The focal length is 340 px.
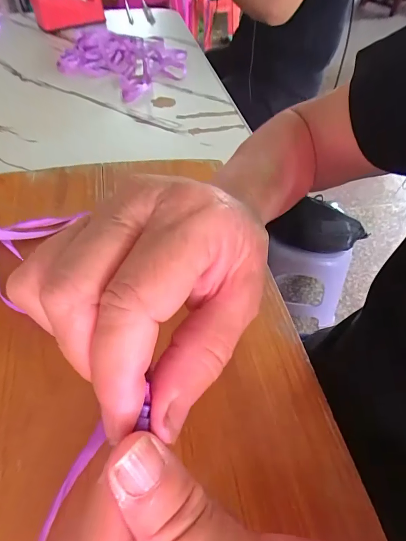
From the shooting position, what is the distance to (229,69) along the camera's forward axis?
0.89 metres

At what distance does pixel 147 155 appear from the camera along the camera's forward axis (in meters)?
0.58

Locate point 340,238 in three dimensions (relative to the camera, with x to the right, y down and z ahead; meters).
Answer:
(0.376, -0.086, 0.939)

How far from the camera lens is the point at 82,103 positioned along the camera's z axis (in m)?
0.59

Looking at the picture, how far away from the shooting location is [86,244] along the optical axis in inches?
4.25

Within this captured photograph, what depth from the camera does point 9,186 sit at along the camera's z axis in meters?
0.36

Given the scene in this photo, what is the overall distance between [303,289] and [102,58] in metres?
0.91

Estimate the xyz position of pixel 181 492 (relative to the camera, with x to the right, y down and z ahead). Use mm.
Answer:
(-6, 65, 100)

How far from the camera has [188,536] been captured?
0.10 m

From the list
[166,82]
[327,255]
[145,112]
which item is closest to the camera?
[145,112]

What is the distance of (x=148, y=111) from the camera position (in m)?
0.56

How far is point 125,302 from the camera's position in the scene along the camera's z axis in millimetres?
98

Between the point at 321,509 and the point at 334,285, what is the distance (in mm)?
871

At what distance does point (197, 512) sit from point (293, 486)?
13.8 cm

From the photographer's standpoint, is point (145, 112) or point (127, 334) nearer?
point (127, 334)

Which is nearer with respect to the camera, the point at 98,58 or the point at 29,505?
the point at 29,505

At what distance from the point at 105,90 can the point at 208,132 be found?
0.690 feet

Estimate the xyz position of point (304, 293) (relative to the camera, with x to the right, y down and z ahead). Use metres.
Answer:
(0.355, 0.081, 1.203)

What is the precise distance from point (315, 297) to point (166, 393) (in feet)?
3.81

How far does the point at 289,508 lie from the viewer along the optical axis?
7.84 inches

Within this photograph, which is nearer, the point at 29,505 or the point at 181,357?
the point at 181,357

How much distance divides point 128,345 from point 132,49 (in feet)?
2.52

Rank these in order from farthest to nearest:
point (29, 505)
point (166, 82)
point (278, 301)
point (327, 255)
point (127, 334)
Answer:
1. point (327, 255)
2. point (166, 82)
3. point (278, 301)
4. point (29, 505)
5. point (127, 334)
